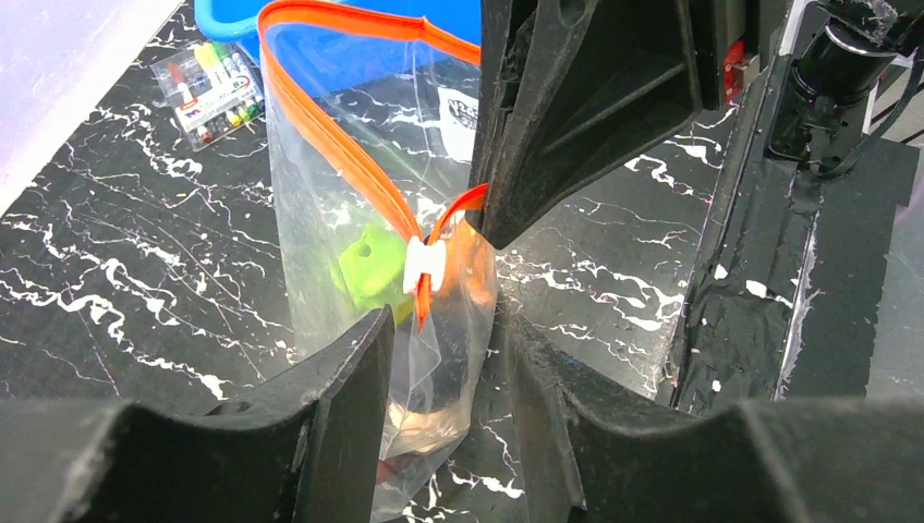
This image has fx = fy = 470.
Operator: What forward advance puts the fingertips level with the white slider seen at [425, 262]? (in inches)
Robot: That'd be 0.7 inches.
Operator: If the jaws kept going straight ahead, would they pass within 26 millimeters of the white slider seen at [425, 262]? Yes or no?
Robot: Yes
